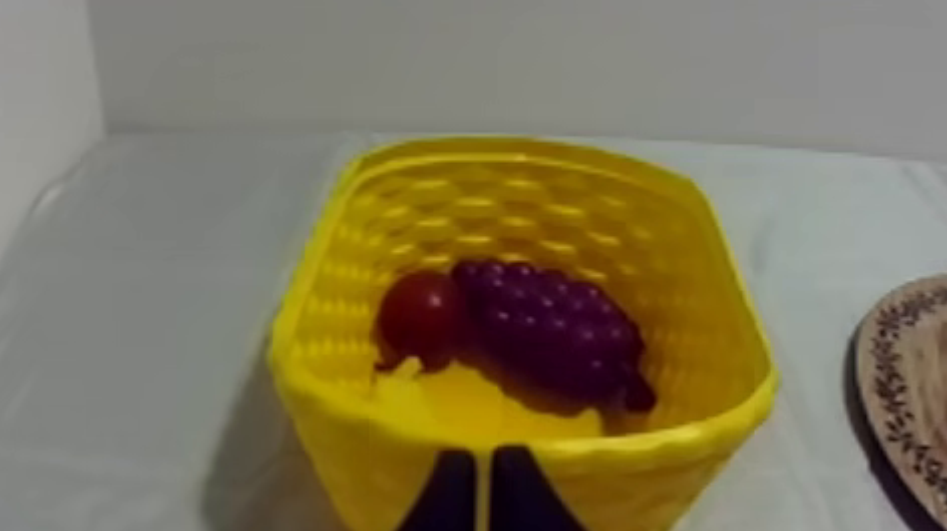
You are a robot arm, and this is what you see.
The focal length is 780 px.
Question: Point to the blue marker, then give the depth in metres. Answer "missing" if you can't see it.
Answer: missing

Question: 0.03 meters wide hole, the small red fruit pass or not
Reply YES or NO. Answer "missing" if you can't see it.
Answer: NO.

